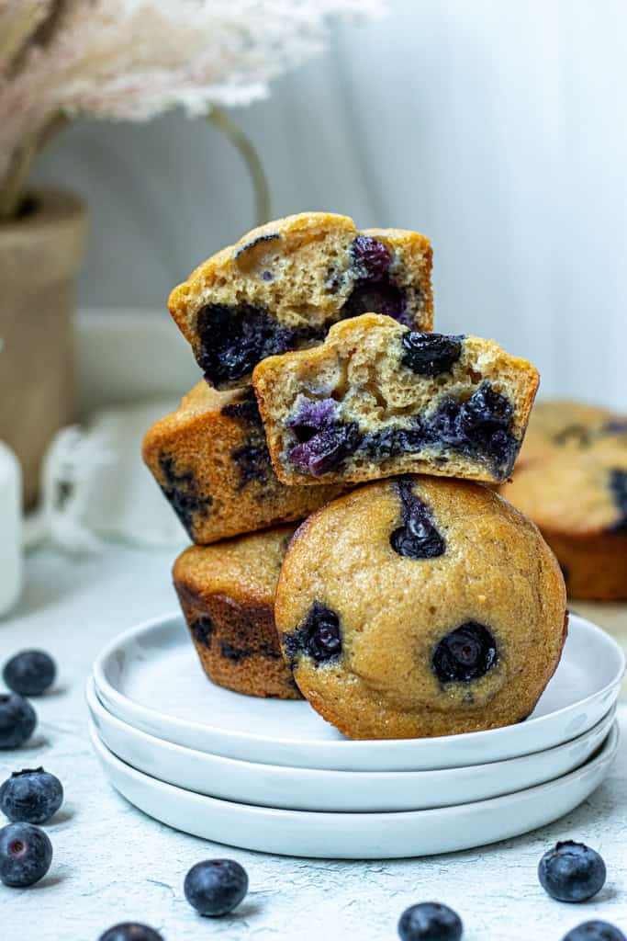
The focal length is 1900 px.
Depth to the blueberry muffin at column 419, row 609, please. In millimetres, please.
roughly 467 millimeters
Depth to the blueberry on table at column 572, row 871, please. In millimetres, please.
roughly 446 millimeters
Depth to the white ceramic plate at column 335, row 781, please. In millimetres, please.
roughly 454 millimeters
